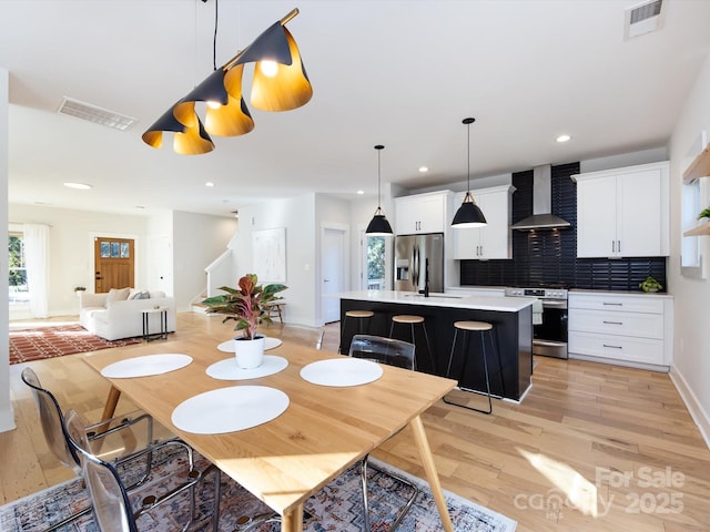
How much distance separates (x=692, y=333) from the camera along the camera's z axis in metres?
2.73

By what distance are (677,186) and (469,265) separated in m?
2.72

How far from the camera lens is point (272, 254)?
727 centimetres

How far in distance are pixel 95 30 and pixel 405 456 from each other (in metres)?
3.22

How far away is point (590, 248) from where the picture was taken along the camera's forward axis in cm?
421

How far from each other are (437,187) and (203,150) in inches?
194

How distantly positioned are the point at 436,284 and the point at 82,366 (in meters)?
4.90

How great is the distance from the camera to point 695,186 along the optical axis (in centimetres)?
298

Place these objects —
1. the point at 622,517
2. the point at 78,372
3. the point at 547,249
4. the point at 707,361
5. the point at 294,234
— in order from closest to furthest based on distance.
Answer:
1. the point at 622,517
2. the point at 707,361
3. the point at 78,372
4. the point at 547,249
5. the point at 294,234

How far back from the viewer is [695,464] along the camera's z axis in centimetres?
196

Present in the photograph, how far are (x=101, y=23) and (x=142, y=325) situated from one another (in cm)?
489

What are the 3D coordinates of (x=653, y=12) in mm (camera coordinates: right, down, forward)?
(1698, -1439, 1837)

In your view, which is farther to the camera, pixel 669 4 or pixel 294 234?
pixel 294 234

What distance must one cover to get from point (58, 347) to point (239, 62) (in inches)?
232

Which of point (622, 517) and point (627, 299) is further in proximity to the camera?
point (627, 299)

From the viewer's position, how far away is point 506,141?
3740mm

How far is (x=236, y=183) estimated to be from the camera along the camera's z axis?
564cm

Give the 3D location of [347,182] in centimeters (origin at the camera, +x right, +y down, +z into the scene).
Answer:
(-13, -146, 562)

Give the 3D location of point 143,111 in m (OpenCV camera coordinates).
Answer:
(-1.94, -1.42, 2.97)

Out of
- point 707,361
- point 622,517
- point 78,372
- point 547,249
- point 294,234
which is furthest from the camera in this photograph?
point 294,234

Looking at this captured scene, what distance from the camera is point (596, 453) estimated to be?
208 centimetres

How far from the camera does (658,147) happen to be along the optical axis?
3943 mm
